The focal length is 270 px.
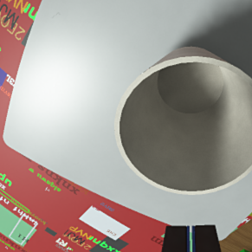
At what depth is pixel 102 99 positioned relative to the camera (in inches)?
10.09

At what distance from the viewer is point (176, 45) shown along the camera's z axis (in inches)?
8.63

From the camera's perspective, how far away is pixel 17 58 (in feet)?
0.84

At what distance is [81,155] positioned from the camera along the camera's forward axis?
0.29 m

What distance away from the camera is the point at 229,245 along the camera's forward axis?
1367 millimetres

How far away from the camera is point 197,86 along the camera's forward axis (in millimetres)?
228

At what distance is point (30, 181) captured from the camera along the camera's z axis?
1.084ft

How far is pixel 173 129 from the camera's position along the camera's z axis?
22.1 centimetres
